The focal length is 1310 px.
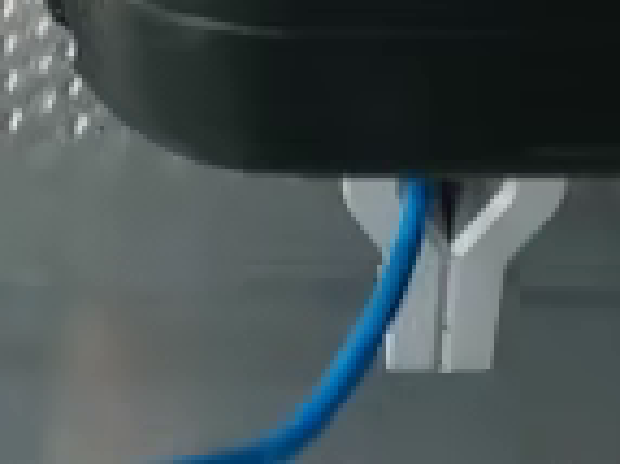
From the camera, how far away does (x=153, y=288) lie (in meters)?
0.369

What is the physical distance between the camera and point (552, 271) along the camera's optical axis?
0.413 metres

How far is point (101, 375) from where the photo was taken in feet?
1.120

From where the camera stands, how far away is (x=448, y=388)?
14.39 inches

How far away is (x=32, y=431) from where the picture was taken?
12.73 inches

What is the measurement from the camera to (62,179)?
0.394m

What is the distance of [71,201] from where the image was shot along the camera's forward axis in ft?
1.270

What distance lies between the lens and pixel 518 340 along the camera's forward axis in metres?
0.387

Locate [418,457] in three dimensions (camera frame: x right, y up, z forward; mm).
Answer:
(29, -59, 344)

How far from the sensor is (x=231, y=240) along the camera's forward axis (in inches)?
15.39

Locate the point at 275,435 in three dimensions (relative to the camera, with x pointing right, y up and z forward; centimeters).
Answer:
(-0.8, -4.8, 30.7)

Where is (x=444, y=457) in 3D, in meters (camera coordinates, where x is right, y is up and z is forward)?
(0.036, -0.060, 0.346)
